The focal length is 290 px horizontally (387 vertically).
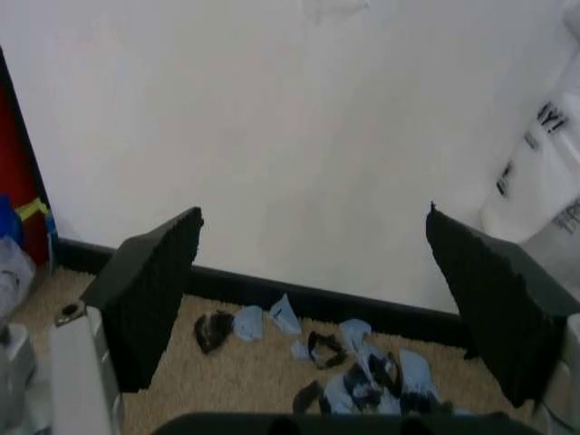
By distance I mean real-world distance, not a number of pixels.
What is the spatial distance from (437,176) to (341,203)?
0.133 metres

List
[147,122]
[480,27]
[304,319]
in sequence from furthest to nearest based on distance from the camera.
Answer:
1. [304,319]
2. [147,122]
3. [480,27]

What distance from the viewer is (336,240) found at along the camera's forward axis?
17.94 inches

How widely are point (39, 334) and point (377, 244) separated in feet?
1.754

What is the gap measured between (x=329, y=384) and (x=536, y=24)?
0.418m

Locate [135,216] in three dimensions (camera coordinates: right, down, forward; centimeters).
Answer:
(-25.4, -0.3, 47.8)

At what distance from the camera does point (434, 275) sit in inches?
18.20

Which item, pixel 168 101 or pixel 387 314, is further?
pixel 387 314

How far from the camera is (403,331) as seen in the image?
0.497m

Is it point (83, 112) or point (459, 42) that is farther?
point (83, 112)

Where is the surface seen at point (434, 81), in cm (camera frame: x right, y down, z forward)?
(17.6, -12.6, 35.6)

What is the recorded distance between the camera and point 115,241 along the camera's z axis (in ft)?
1.656

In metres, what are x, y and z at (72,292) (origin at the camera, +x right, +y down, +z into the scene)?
(-0.380, 0.097, 0.505)

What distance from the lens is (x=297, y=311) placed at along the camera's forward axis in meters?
0.501

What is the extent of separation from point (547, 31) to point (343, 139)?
236mm

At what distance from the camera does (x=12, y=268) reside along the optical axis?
0.444 m

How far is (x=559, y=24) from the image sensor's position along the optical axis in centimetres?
32.1

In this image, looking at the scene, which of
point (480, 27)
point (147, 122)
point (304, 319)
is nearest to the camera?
point (480, 27)

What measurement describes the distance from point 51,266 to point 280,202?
43.4cm

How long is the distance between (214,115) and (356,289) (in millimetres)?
302

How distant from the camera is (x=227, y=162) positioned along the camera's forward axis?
0.424 meters

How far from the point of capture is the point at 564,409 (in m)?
0.069
